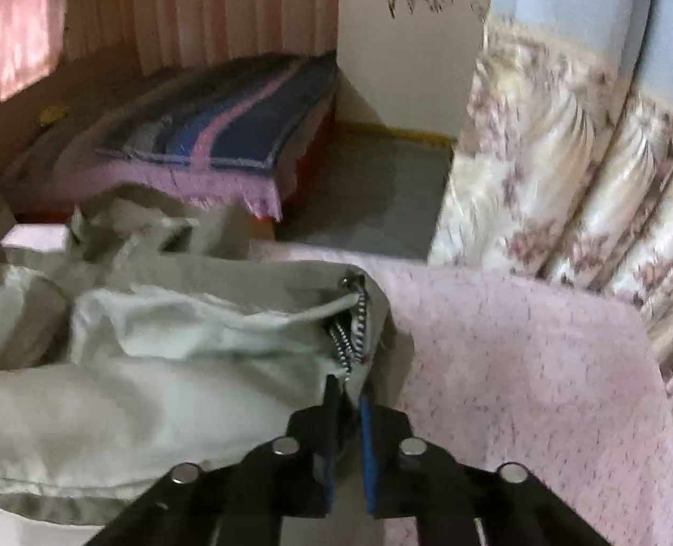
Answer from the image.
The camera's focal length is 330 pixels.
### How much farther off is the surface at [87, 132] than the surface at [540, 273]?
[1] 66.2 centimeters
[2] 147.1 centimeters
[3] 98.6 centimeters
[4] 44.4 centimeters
[3]

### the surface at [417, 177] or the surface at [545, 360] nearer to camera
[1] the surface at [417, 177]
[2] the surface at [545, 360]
[2]

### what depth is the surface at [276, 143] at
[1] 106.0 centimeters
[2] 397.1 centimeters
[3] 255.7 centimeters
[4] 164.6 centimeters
[1]

